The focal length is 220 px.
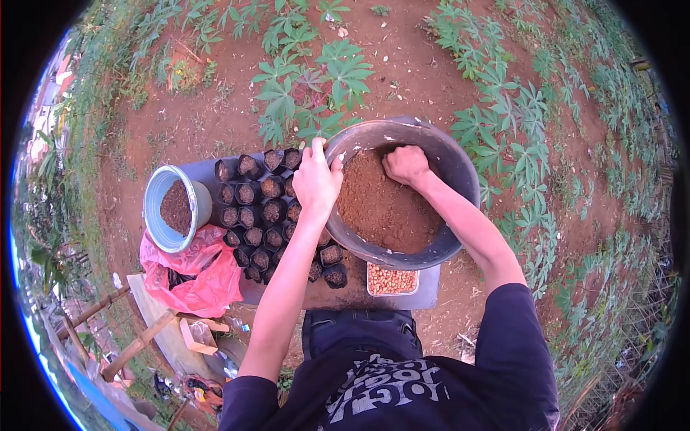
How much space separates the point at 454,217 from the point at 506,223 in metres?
0.909

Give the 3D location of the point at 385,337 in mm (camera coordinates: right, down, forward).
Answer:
(89, 291, 491)

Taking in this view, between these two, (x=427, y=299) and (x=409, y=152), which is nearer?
(x=409, y=152)

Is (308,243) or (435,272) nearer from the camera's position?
(308,243)

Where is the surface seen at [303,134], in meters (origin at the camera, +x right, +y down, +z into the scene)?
(-0.190, -0.355, 0.838)

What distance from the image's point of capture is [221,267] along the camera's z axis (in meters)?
0.613

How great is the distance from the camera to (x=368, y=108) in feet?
4.256

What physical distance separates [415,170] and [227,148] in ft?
4.518

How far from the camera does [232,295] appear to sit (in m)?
0.583

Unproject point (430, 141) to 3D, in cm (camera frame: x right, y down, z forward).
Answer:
(16.7, -16.5, 41.4)

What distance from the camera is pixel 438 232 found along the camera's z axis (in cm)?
49.3

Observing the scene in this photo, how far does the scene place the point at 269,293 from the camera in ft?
1.024

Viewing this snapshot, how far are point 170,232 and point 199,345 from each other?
1.110 m

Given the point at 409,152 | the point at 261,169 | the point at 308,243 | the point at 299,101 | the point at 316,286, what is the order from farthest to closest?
the point at 299,101, the point at 316,286, the point at 261,169, the point at 409,152, the point at 308,243

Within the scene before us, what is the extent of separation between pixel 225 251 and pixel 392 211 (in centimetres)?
51.6

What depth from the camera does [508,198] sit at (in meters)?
1.328

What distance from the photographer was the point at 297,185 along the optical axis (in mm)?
381

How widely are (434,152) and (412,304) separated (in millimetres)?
471

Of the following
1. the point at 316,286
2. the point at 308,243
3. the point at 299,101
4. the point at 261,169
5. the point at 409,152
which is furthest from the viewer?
the point at 299,101

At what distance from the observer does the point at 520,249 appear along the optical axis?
1.039 m

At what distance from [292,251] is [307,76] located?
2.379 ft

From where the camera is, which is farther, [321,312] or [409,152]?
[321,312]

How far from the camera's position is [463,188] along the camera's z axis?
0.431 metres
